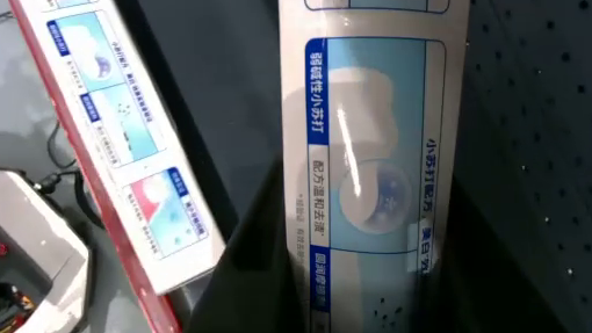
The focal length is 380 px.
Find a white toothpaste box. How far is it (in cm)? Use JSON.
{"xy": [93, 64], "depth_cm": 19.6}
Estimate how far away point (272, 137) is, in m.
0.279
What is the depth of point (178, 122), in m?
0.265
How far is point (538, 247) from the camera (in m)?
0.329
